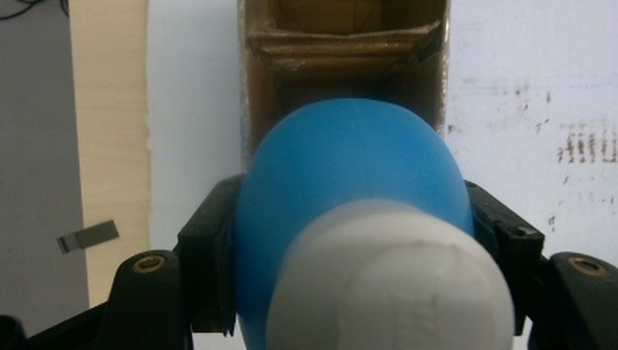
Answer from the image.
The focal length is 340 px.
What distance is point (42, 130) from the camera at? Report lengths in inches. 38.1 inches
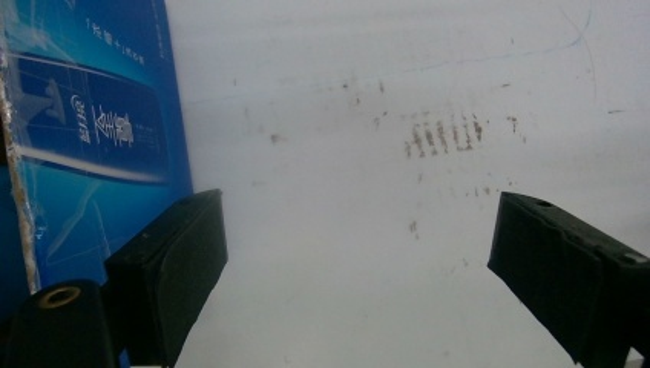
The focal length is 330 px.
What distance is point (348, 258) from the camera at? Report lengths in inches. 11.6 inches
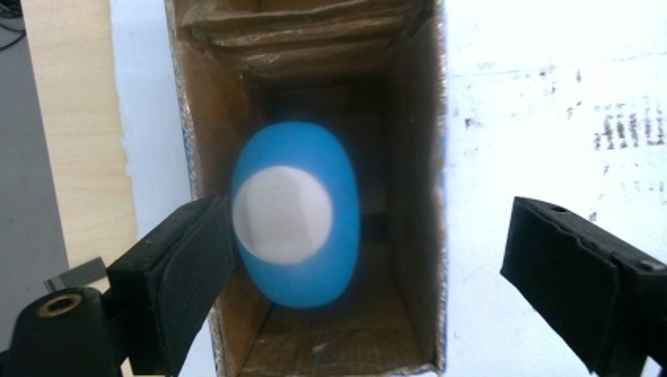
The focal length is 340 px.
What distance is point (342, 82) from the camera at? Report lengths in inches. 10.6 inches
